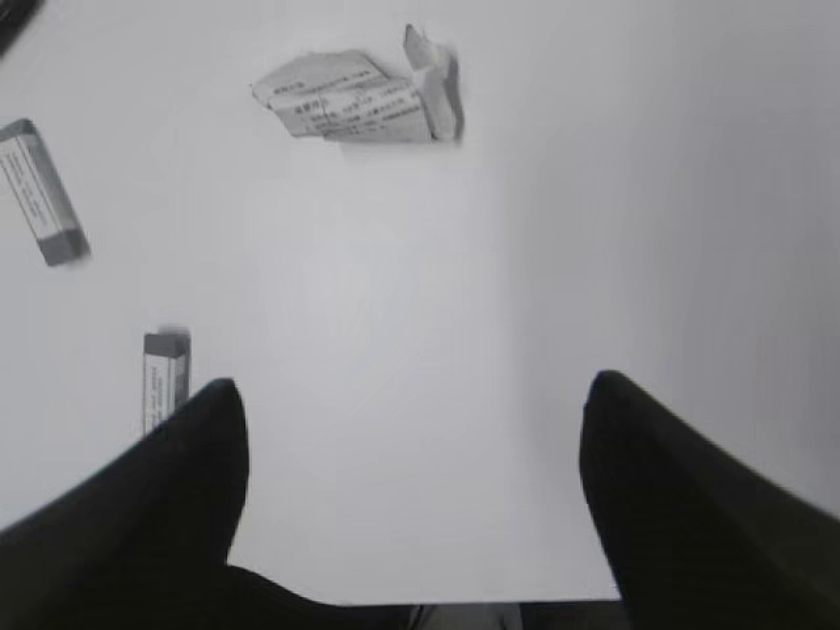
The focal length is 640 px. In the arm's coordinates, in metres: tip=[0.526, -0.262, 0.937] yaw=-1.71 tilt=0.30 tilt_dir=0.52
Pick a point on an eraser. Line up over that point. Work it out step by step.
Eraser: pixel (30, 176)
Spot straight below the gripper: (478, 279)
Offset right in the image ≈ -0.198 m
Offset up in the image ≈ 0.042 m
Image right, in the arm's axes = (cos(yaw), sin(yaw)) = (cos(-1.71), sin(-1.71)) = (-0.139, -0.990)
Image up, in the arm's axes = (-sin(yaw), cos(yaw)) = (0.990, -0.139)
Move = offset right · image right + offset up · image up = -0.198 · (-0.139, -0.990) + 0.042 · (0.990, -0.139) = (0.069, 0.190) m
Goal = tip + move = (0.526, -0.262) + (0.069, 0.190) = (0.595, -0.072) m
Length of the move = √(0.069² + 0.190²) = 0.202 m
Lined up before moving (within 0.02 m)? 0.202 ≥ 0.02, so no
